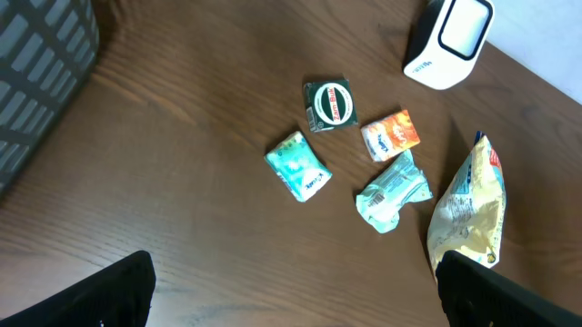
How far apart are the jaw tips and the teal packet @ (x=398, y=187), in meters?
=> It's 0.34 m.
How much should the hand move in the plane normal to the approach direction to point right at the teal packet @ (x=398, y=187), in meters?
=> To line the gripper up with the teal packet @ (x=398, y=187) in its own frame, it should move 0.14 m to the right and 0.13 m down.
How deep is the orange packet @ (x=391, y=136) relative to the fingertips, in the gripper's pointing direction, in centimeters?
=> Roughly 32 cm.
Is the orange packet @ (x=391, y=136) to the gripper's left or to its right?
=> My answer: right.
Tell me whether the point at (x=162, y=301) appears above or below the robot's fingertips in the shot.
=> The point at (x=162, y=301) appears below the robot's fingertips in the shot.
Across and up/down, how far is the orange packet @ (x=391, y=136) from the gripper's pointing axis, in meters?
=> The gripper should go 0.14 m to the right and 0.07 m down.
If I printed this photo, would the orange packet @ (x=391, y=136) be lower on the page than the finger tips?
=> No.
